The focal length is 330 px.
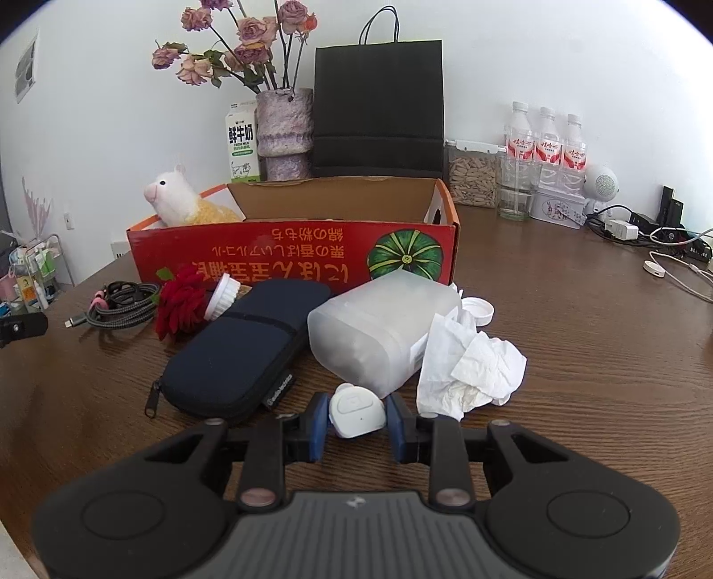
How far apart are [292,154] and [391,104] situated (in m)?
0.232

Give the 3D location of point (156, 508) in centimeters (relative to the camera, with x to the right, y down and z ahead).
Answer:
(-3.7, 3.4, 4.5)

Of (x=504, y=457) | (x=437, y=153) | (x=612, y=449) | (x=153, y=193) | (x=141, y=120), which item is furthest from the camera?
(x=141, y=120)

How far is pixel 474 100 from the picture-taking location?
54.9 centimetres

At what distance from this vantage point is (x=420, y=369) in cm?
20.9

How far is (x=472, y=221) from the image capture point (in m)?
0.495

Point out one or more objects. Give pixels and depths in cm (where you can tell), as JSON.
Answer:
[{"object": "red cardboard box", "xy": [294, 258], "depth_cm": 27.0}, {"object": "dark zip pouch", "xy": [241, 348], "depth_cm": 18.5}, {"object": "plush alpaca", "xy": [172, 198], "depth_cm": 30.6}, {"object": "white lid", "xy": [479, 310]}, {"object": "bench", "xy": [602, 356], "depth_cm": 21.0}, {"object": "frosted plastic container", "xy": [379, 330], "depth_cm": 17.8}]

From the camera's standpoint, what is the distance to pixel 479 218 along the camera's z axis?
51.2cm

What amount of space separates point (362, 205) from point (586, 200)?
1.414 feet

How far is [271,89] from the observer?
1.789ft

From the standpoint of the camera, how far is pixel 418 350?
0.598 ft

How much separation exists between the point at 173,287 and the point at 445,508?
0.231m

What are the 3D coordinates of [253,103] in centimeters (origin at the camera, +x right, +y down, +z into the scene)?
(-23.7, -49.9, 61.0)

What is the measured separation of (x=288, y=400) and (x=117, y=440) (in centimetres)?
11.7

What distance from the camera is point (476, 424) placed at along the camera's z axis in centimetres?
17.1

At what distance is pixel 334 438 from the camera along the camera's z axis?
16.8 cm

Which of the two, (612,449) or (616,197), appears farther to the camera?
(616,197)

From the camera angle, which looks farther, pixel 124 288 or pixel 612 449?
pixel 124 288
